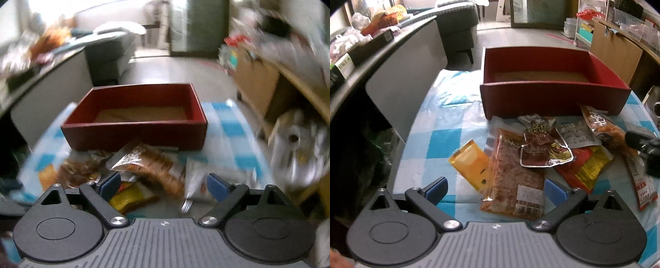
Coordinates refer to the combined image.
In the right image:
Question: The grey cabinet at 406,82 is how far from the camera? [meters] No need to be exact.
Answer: 0.37 meters

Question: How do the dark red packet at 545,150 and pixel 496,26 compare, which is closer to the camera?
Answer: the dark red packet at 545,150

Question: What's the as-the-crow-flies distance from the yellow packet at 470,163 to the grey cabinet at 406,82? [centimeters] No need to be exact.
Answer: 35 centimeters

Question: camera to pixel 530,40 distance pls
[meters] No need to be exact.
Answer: 1.13 meters

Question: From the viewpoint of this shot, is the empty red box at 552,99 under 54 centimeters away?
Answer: yep

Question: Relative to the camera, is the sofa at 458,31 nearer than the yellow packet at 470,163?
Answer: nope

